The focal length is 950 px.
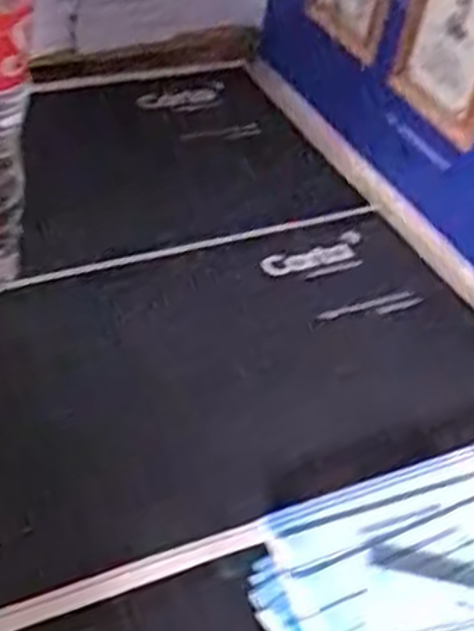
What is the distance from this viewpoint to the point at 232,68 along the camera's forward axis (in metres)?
1.027

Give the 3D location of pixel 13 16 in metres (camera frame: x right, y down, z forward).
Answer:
(-0.141, -0.188, 0.585)

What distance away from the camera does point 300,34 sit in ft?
3.292

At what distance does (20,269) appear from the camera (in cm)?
73.3

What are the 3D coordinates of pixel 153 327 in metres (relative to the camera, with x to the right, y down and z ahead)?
(-0.068, 0.010, 0.760)

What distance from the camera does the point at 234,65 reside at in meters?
1.027

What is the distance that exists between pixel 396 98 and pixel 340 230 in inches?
5.17

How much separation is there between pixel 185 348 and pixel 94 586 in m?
0.256

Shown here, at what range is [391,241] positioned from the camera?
84.7 centimetres

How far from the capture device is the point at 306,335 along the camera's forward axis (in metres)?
0.775

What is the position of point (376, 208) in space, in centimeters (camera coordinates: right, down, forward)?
(12.8, -9.9, 88.5)

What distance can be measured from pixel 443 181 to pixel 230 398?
0.271m

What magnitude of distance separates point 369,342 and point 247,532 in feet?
0.796

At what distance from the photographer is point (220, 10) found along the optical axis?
1.006 m

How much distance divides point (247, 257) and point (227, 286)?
0.037m

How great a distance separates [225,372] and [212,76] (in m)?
0.399

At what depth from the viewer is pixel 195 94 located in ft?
3.281

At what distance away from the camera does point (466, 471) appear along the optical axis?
0.601 meters
